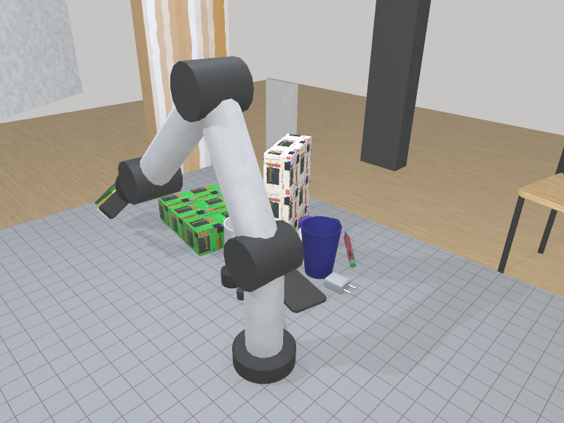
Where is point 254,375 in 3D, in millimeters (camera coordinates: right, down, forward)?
(-40, 240, 641)

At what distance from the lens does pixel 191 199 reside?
1.085 m

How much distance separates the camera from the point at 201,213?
101.5 centimetres

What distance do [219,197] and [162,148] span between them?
44.5 cm

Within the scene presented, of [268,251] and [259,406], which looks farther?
[259,406]

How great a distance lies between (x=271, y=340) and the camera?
63.9 centimetres

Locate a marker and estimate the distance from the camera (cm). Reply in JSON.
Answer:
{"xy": [349, 250], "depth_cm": 96.5}

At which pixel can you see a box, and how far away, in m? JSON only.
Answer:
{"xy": [196, 218], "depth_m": 0.995}

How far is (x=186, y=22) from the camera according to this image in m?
1.963

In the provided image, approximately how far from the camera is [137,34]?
1.890 metres

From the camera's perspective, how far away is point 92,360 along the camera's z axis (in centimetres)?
68.9

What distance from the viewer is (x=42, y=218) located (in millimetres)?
1106

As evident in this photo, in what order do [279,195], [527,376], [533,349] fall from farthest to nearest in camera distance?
[279,195] → [533,349] → [527,376]

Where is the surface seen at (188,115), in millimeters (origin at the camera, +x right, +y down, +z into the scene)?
(-121, -124, 566)

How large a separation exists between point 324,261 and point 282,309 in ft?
0.820

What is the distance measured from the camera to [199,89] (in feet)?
1.735

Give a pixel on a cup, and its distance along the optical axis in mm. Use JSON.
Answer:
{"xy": [319, 244], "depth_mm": 843}

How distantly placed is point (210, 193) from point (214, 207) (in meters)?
0.082

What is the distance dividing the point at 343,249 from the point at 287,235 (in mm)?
428

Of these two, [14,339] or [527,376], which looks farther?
[14,339]
